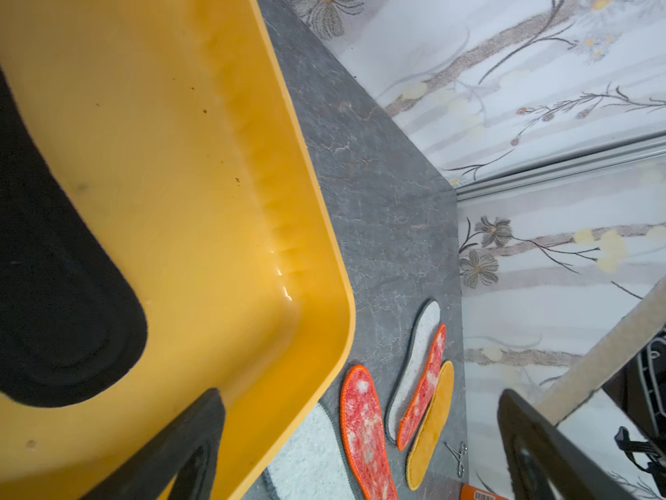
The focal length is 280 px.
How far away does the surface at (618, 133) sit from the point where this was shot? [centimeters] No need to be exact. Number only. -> 54
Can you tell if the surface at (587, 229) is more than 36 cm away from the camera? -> Yes
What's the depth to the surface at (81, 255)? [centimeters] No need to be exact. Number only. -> 18
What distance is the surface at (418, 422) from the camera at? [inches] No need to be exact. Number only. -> 18
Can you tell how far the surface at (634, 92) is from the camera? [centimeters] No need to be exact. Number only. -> 45
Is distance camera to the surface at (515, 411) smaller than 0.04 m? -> No
